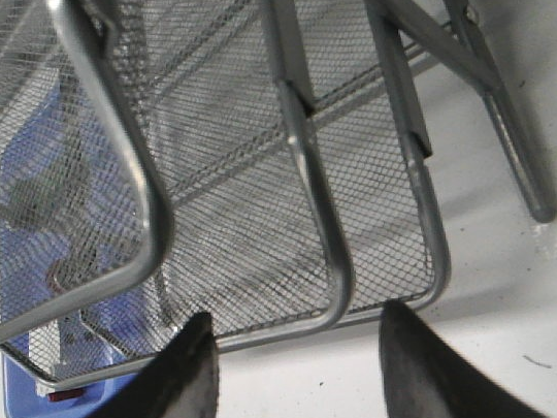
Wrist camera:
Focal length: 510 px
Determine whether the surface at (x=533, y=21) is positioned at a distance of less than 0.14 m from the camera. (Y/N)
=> N.
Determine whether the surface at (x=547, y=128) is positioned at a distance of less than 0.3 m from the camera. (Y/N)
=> Y.
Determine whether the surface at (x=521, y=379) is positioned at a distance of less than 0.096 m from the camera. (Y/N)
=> N.
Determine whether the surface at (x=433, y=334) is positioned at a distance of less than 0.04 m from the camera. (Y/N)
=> N.
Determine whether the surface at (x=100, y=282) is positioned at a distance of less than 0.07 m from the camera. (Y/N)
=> N.
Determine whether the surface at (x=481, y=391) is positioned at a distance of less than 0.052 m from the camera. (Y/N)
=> N.
